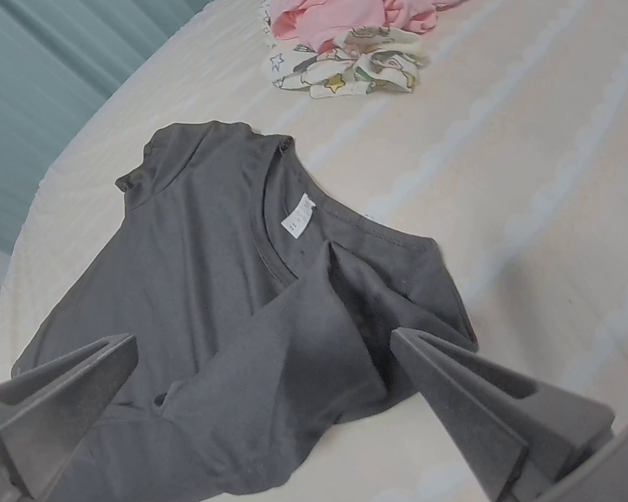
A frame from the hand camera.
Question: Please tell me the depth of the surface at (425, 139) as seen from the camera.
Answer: approx. 201 mm

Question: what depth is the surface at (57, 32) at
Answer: approx. 718 mm

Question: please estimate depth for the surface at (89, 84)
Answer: approx. 1005 mm

